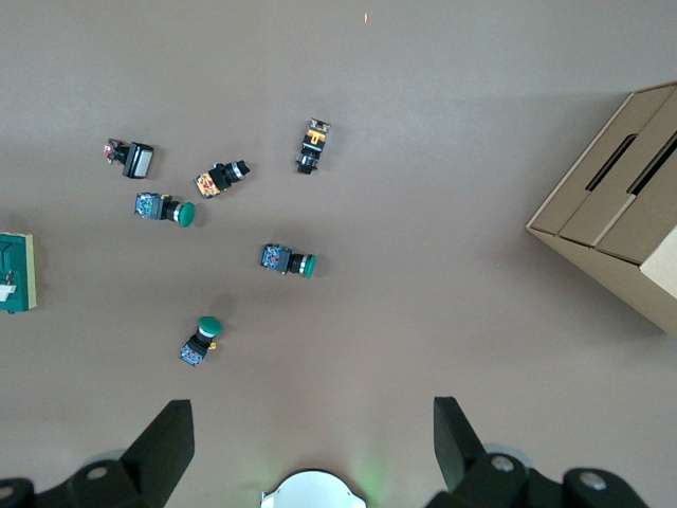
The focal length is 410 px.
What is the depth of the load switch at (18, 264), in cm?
64.1
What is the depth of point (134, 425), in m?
0.709
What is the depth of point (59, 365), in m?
0.685
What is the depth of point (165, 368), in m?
0.685
